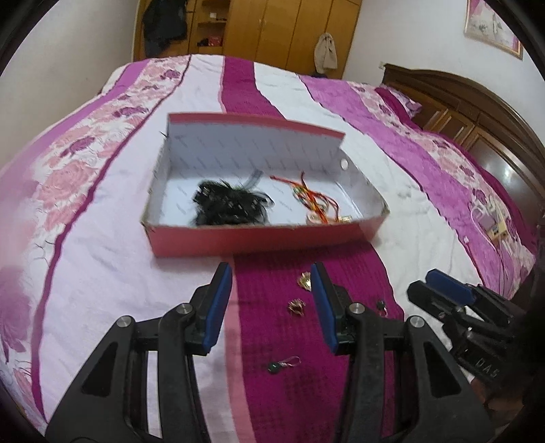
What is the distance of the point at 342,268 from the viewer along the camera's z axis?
211 mm

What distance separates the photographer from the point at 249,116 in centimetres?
25.6

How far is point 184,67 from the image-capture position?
0.831 meters

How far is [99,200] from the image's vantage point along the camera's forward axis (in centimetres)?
20.6

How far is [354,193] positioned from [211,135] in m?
0.227

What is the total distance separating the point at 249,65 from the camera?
96.6 cm

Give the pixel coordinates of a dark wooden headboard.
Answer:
(477,112)

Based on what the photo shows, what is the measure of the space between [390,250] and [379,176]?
208 millimetres

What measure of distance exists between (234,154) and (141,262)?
0.199 meters

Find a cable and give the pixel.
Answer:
(473, 218)

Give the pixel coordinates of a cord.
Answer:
(282, 365)

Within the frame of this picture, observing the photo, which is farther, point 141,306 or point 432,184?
point 432,184

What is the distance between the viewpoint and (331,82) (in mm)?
1114

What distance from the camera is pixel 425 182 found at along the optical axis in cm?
45.6

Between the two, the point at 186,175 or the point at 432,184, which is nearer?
the point at 186,175

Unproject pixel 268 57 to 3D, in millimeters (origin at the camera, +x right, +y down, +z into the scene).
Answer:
(-5, -1892, 1954)

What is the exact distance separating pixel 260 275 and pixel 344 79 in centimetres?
291.2

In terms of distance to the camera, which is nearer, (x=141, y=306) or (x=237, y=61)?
(x=141, y=306)

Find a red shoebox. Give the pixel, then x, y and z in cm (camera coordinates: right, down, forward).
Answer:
[258,240], at (-0.9, 2.1, 18.6)

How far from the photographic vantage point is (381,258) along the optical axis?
0.232 metres

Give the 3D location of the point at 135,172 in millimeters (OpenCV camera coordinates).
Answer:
(-194, -65, 255)
